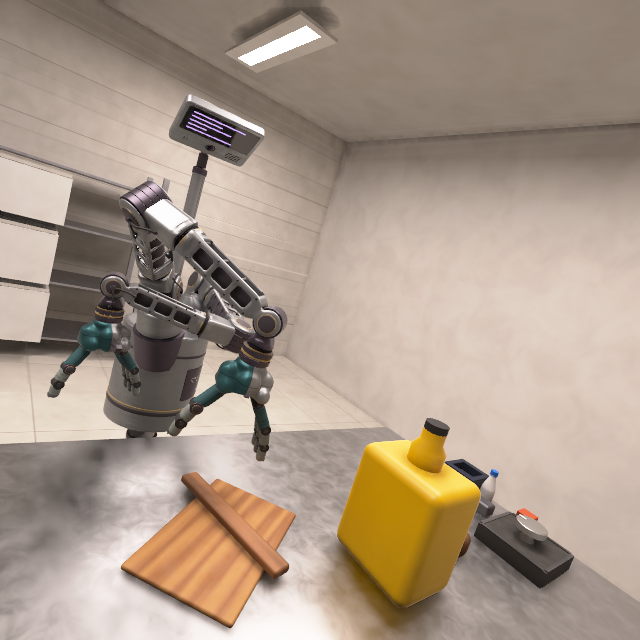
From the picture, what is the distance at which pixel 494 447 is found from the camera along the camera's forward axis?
3.651 meters

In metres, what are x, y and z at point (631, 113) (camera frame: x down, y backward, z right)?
(-1.547, -3.053, 2.334)

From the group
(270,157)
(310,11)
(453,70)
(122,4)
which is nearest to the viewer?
(310,11)

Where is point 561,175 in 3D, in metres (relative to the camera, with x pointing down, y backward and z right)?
(-1.252, -3.531, 2.093)

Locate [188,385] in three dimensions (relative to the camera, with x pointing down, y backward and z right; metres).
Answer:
(0.271, -1.688, -0.545)

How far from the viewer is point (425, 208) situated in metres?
4.616

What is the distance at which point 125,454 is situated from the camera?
120.9 cm

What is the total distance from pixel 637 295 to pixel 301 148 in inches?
163.82

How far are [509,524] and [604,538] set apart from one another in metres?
2.303

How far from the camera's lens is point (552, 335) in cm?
341.0

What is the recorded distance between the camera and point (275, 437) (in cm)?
160.3

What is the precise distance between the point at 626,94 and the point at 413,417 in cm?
322.9

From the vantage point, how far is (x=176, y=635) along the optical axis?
2.405 feet

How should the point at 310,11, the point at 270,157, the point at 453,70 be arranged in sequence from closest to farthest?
the point at 310,11
the point at 453,70
the point at 270,157

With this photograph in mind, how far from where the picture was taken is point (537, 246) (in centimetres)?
360.5

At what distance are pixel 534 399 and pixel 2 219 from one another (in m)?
4.539

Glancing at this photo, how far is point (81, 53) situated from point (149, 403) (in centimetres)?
396.9

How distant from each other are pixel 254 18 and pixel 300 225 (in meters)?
2.739

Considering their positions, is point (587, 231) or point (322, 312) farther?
point (322, 312)

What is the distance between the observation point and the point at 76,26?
3.782m

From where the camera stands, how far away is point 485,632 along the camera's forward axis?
953 mm

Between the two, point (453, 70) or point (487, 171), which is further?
point (487, 171)

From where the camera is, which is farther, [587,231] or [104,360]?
[104,360]
